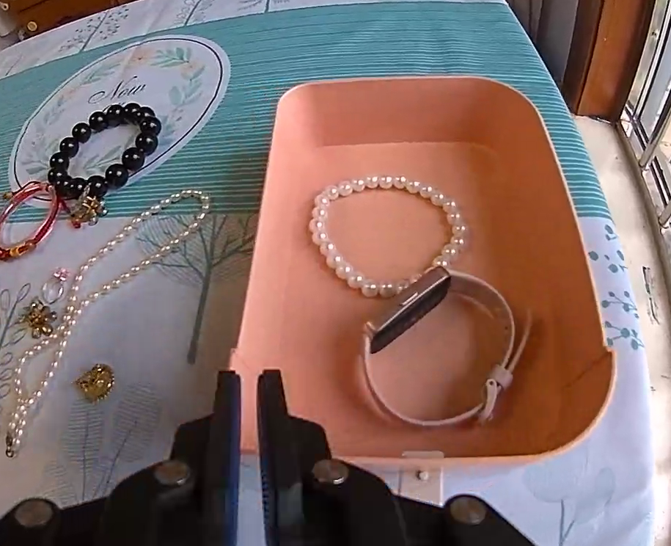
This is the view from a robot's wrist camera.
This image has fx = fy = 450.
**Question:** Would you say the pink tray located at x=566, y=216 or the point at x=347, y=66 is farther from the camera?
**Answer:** the point at x=347, y=66

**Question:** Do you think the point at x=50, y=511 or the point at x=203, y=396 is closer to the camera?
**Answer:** the point at x=50, y=511

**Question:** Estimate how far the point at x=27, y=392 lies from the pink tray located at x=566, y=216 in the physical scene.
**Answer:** around 27.4 cm

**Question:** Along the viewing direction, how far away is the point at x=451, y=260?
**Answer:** around 20.3 cm

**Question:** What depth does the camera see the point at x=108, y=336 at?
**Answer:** around 20.7 cm

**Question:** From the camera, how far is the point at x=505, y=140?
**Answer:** around 21.8 cm

